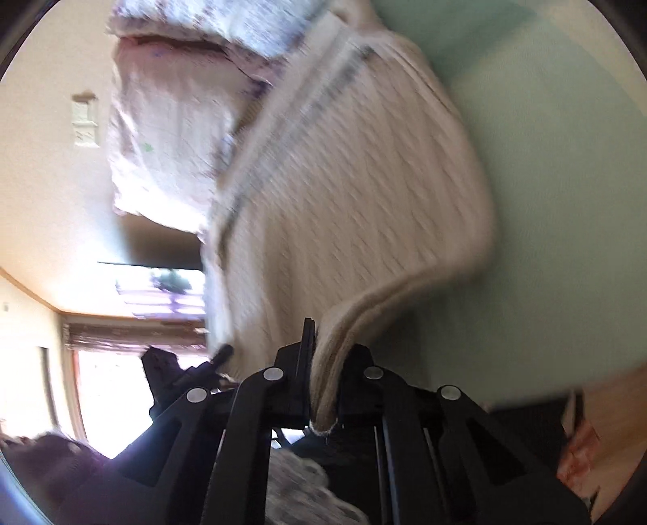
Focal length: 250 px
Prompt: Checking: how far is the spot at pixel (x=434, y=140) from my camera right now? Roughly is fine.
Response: Looks like 4 in.

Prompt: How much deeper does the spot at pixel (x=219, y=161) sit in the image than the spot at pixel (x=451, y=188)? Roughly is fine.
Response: Depth difference is 14 in.

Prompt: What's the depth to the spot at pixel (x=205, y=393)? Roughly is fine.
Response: Close to 3 in.

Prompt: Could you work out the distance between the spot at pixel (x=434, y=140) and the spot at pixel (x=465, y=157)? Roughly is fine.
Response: That's roughly 1 in.

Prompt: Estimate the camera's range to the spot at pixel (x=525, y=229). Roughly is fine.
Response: The spot at pixel (x=525, y=229) sits about 3 in away.

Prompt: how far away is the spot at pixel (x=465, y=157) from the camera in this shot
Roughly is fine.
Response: Maybe 4 in.

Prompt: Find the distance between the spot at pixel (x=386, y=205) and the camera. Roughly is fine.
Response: Roughly 6 in from the viewpoint.

